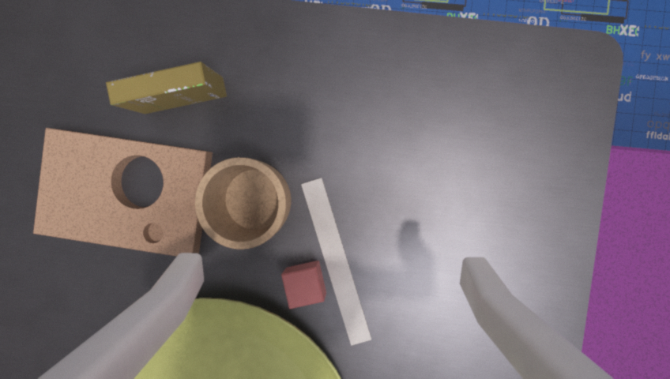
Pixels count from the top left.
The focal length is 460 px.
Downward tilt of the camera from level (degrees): 86
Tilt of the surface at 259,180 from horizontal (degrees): 0
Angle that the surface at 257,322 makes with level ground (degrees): 23
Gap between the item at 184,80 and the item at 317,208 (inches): 3
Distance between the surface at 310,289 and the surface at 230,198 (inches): 3
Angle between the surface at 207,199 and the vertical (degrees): 1
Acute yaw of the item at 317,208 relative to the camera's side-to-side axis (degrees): 73
